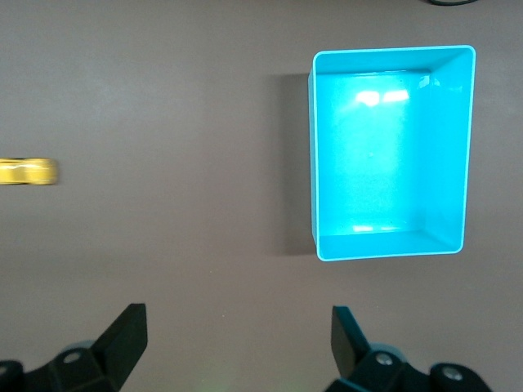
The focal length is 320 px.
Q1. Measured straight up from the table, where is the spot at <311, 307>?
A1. ~0.0 centimetres.

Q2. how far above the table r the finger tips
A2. ~43.8 centimetres.

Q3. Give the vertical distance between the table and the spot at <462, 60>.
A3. ~7.6 centimetres.

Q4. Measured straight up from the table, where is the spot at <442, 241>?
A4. ~5.9 centimetres.

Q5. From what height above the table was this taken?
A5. ~58.9 centimetres.

